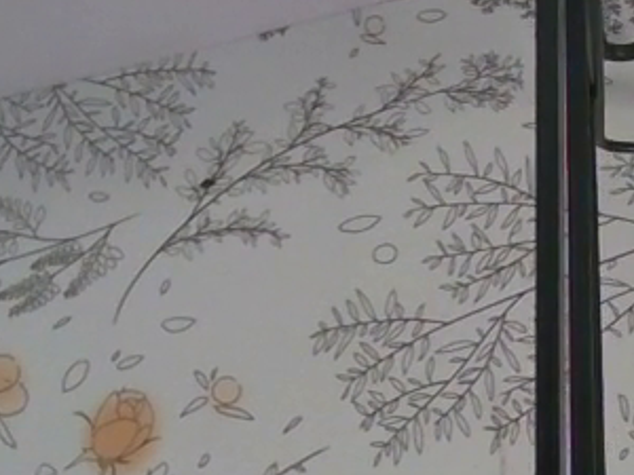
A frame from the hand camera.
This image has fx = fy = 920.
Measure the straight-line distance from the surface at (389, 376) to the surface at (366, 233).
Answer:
Around 4.0 centimeters.
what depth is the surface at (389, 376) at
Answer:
Around 24.0 centimeters.
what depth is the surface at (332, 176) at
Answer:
Around 26.0 centimeters.
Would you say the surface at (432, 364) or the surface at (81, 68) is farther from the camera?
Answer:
The surface at (81, 68).
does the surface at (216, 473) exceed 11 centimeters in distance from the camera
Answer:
Yes.
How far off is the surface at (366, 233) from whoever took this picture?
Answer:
Around 25.3 centimeters.
